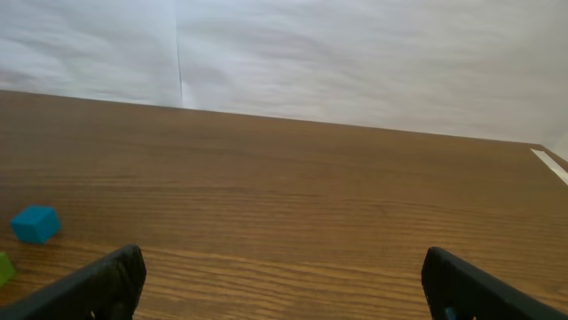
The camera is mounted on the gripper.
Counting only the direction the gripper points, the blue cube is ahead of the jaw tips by 0.149 metres.
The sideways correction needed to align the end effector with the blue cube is 0.251 metres left.
